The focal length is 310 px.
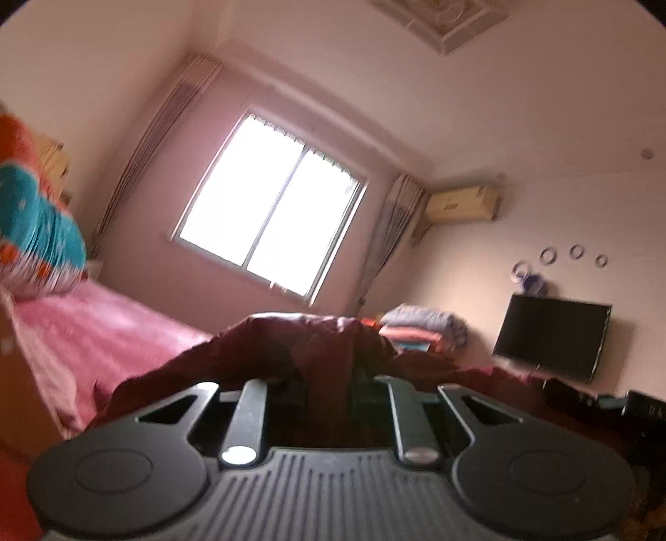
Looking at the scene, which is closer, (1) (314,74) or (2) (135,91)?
(2) (135,91)

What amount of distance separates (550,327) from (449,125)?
161.0cm

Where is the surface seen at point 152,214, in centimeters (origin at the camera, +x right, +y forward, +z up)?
(-141.1, 211.0, 62.1)

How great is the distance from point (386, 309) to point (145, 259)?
6.919 feet

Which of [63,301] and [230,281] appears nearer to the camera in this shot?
[63,301]

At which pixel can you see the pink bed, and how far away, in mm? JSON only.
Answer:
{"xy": [104, 333], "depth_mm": 784}

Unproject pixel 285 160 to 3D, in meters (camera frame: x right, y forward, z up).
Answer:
(-0.403, 2.547, 1.166)

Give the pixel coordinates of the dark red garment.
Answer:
(291, 354)

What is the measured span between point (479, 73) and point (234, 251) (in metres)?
2.239

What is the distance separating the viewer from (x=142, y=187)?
204.6 cm

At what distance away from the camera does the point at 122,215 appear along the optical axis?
2001 mm

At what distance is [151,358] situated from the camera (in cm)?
82.7

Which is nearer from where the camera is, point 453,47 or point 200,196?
point 453,47

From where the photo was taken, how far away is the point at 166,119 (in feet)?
6.531

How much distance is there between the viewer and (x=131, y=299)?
2085mm

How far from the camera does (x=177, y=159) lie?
2.144m

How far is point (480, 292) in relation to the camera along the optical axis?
2019mm

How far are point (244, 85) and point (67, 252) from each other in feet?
7.456

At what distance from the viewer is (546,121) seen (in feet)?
4.558
